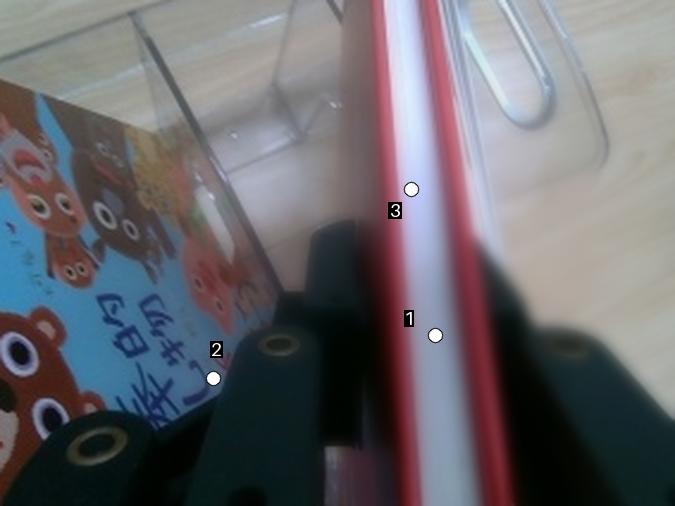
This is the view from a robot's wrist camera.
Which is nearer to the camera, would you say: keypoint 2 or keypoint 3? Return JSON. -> {"answer": "keypoint 3"}
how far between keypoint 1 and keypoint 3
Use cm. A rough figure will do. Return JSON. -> {"answer_cm": 2}
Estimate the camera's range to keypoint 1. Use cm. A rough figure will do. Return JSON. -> {"answer_cm": 7}
